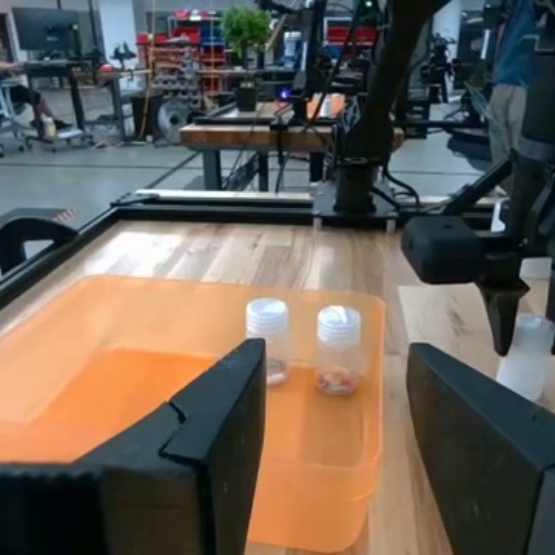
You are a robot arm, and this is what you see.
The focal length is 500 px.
[INFO] lateral correction for the small whitish pill bottle at x=265, y=309: left: 3.6 cm
[INFO] the small whitish pill bottle at x=265, y=309 camera range: 38.0 cm
